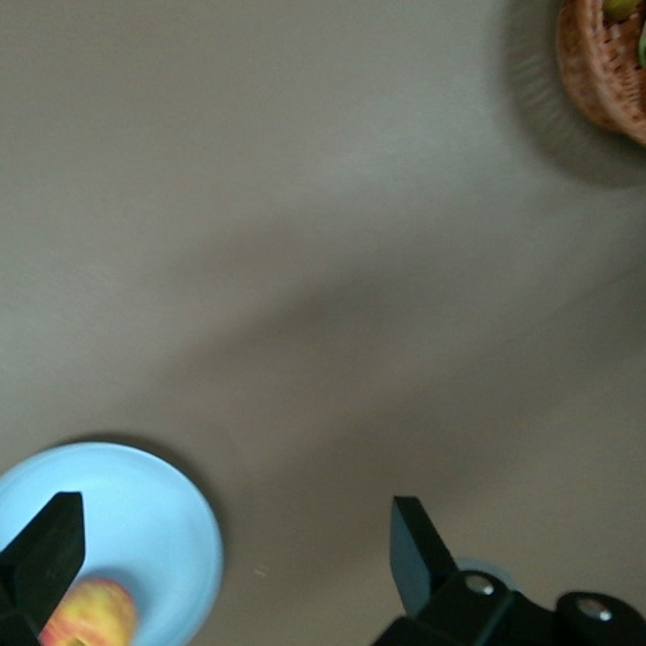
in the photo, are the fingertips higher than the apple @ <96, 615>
Yes.

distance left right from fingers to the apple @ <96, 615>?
Left by 12.1 centimeters.

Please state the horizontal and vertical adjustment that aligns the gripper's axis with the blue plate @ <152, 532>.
Left by 9.1 centimeters, then down by 13.3 centimeters.

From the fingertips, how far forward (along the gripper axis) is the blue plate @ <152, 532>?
26.3 centimeters.

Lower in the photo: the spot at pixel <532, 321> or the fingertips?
The fingertips.

